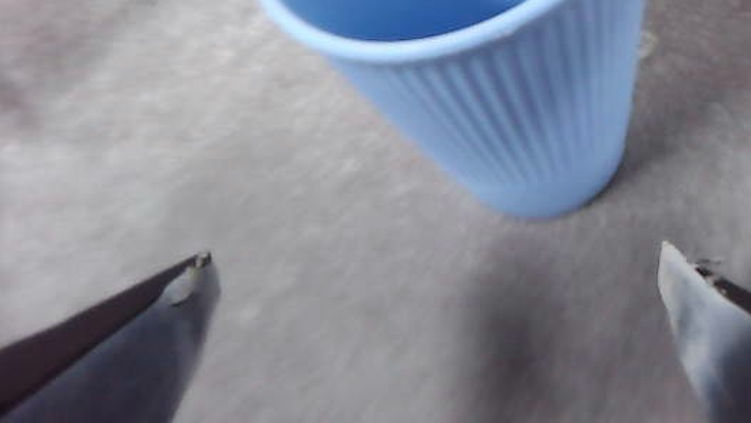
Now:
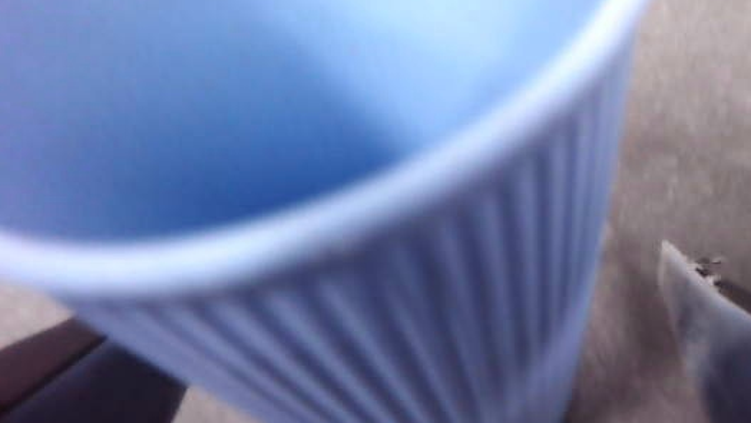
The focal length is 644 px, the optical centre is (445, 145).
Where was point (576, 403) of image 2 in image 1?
[628, 156]
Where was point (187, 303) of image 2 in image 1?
[437, 61]
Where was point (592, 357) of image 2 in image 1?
[640, 127]
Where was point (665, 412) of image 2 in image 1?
[690, 157]
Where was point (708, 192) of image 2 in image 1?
[735, 4]
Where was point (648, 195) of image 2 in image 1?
[687, 10]
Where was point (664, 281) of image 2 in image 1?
on the gripper
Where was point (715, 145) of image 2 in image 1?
out of view
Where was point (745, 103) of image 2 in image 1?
out of view
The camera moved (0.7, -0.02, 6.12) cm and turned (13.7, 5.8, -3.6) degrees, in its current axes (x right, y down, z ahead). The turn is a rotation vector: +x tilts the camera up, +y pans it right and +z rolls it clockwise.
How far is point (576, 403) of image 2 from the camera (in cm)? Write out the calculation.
Same point in image 1: (628, 156)
Lens distortion: small
Without the rotation = (628, 156) rotated by (-13.7, -5.8, 3.6) degrees = (558, 321)
Parallax in y = 321 − 403 = -82 px
Pixels from centre = 321 − 145 = 176 px
Depth = (focal length × move down − pixels from centre × move ahead) / parallax = (644 × (-0.02) − 176 × 6.12) / (-82) = (-12.88 − 1077.12) / (-82) = -1090 / (-82) = 13.3 cm
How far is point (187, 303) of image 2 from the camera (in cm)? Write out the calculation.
Same point in image 1: (437, 61)
Lens distortion: small
Without the rotation = (437, 61) rotated by (-13.7, -5.8, 3.6) degrees = (372, 213)
Parallax in x = 372 − 187 = 185 px
Pixels from centre = 372 − 445 = -73 px
Depth = (focal length × move right − pixels from centre × move ahead) / parallax = (644 × 0.7 − (-73) × 6.12) / 185 = (450.8 − (-446.76)) / 185 = 897.56 / 185 = 4.9 cm
